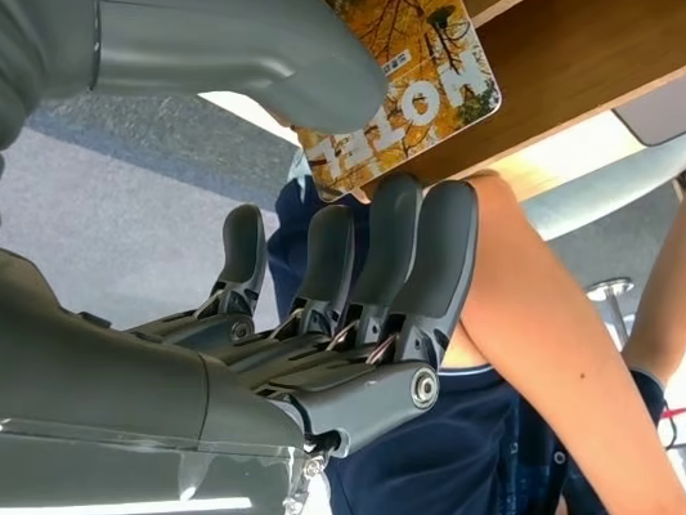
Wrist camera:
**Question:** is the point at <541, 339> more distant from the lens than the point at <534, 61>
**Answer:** yes

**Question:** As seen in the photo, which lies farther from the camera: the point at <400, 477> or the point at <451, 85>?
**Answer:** the point at <400, 477>

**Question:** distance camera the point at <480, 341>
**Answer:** 425 mm

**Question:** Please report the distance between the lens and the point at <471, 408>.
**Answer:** 446 mm

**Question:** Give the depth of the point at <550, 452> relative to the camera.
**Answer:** 480 mm

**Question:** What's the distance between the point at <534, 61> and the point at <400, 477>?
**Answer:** 392 mm

